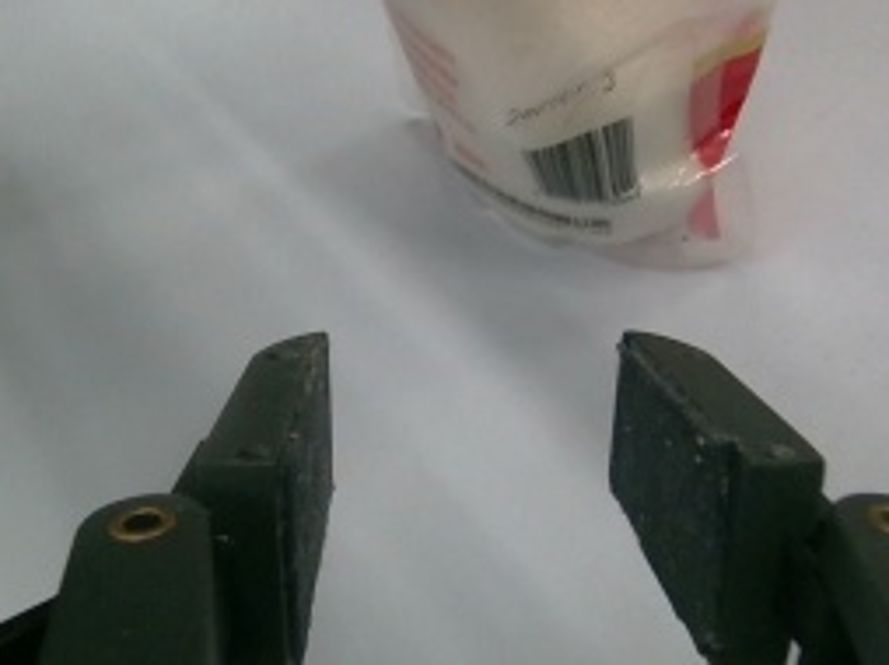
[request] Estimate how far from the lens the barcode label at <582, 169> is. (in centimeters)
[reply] 17 cm
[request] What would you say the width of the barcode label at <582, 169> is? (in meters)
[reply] 0.02 m
